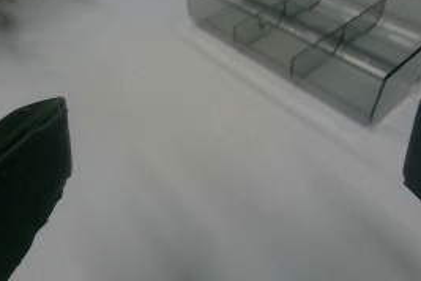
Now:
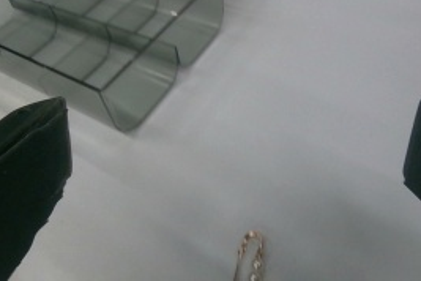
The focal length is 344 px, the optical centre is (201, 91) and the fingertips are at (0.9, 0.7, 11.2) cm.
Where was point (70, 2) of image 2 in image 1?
[295, 0]
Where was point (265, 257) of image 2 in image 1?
out of view
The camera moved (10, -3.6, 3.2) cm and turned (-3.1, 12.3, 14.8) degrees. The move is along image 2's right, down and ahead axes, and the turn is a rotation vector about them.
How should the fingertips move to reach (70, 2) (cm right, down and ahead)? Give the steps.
Match in image 1: (295, 0)
Lens distortion: small
With the camera's turn undone = (295, 0) rotated by (3.1, -12.3, -14.8) degrees = (192, -29)
Disparity in x = 192 - 70 = 122 px
Pixels from centre = 192 - 201 = -9 px
Depth = (focal length · move right - pixels from centre · move ahead) / disparity = (344 · 10 - (-9) · 3.2) / 122 = (3440 - (-28.8)) / 122 = 3468.8 / 122 = 28.4 cm
Right of the camera = (x - centre x) · depth / focal length = (70 - 201) · 28.4 / 344 = -10.8 cm
Down from the camera = (y - centre y) · depth / focal length = (2 - 91) · 28.4 / 344 = -7.3 cm
From the fingertips = (right, down, depth) - fingertips = (-10.8, -7.3, 28.4) - (0.9, 0.7, 11.2) = (-11.7, -8.0, 17.2) cm
Between the fingers? no
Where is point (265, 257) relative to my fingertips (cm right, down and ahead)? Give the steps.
Match in image 1: out of view, so can't triangulate
Depth ≈ 15.2 cm
Right of the camera = (x - centre x) · depth / focal length = (265 - 201) · 15.2 / 344 = 2.8 cm
Down from the camera = (y - centre y) · depth / focal length = (257 - 91) · 15.2 / 344 = 7.3 cm
From the fingertips = (right, down, depth) - fingertips = (2.8, 7.3, 15.2) - (0.9, 0.7, 11.2) = (1.9, 6.6, 4.0) cm
Between the fingers? no
